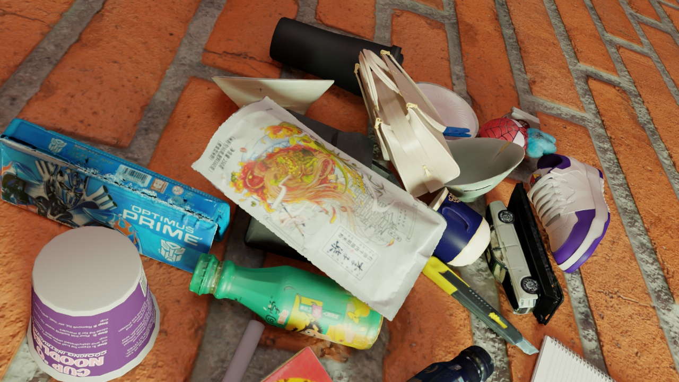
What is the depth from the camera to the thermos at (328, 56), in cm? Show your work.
Edges: (274, 30), (401, 62)
Physical span across the view ≈ 22.4 cm
Span in the image = √((401 − 274)² + (62 − 30)²) = 131 px
Focal length ≈ 490 px
Depth = focal length × physical span ÷ span in the image = 490 × 22.4 ÷ 131 = 83.8 cm
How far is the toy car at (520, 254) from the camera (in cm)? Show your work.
Edges: (498, 200), (544, 325)
Physical span across the view ≈ 19.1 cm
Span in the image = √((544 − 498)² + (325 − 200)²) = 133 px
Depth = focal length × physical span ÷ span in the image = 490 × 19.1 ÷ 133 = 70.4 cm
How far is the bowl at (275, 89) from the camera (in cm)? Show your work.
Edges: (211, 78), (334, 82)
Physical span across the view ≈ 17.9 cm
Span in the image = √((334 − 211)² + (82 − 78)²) = 123 px
Depth = focal length × physical span ÷ span in the image = 490 × 17.9 ÷ 123 = 71.3 cm
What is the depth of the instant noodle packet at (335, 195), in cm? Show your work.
Edges: (216, 130), (420, 273)
Physical span across the view ≈ 27.8 cm
Span in the image = √((420 − 216)² + (273 − 130)²) = 249 px
Depth = focal length × physical span ÷ span in the image = 490 × 27.8 ÷ 249 = 54.7 cm
